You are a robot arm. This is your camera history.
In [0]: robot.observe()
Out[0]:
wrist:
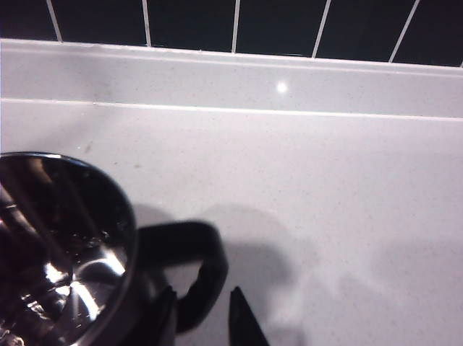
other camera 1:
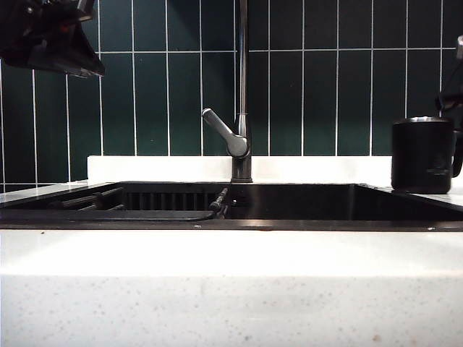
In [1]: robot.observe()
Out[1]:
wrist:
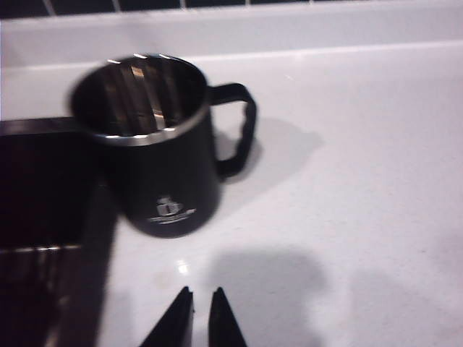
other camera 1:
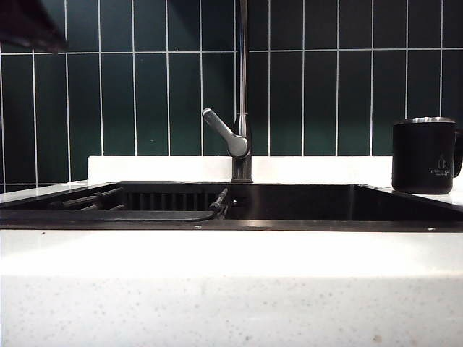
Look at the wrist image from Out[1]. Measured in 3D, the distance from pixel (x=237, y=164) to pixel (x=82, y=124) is 12.2 cm.
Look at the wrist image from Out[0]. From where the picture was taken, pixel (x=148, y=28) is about 28.9 cm away.
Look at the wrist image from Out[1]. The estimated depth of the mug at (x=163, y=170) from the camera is 19.8 cm.
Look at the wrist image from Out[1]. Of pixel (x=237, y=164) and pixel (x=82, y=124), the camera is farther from pixel (x=237, y=164).
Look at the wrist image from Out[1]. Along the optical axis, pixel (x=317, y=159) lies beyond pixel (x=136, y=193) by 9.8 cm.
